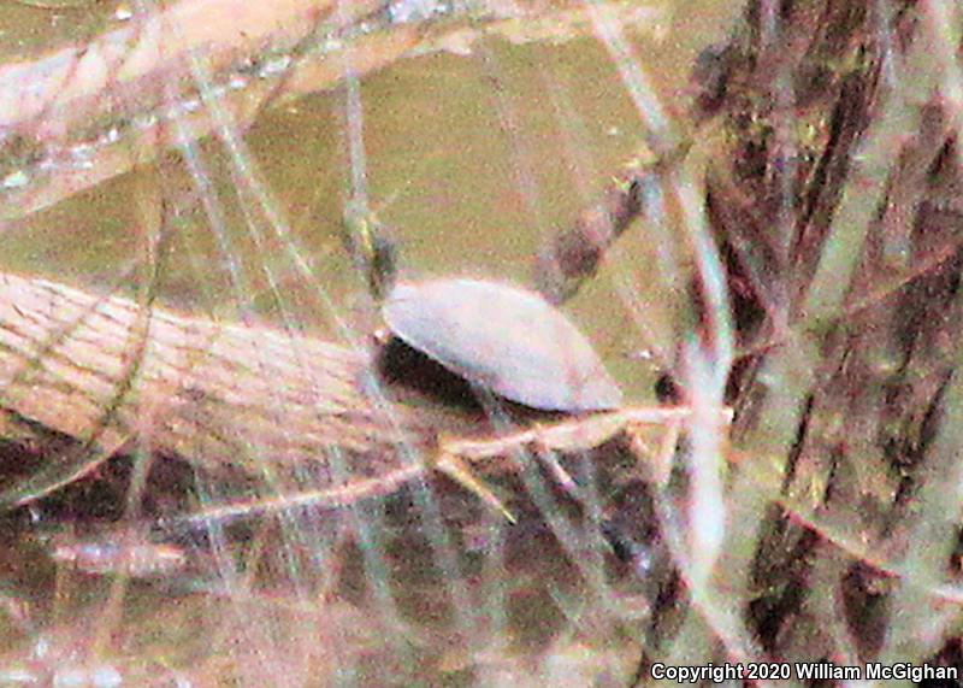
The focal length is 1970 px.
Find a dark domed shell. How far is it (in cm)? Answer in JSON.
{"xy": [503, 341], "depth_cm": 140.3}
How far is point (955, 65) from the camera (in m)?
1.148
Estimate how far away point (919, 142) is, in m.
1.153
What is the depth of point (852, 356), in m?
1.193
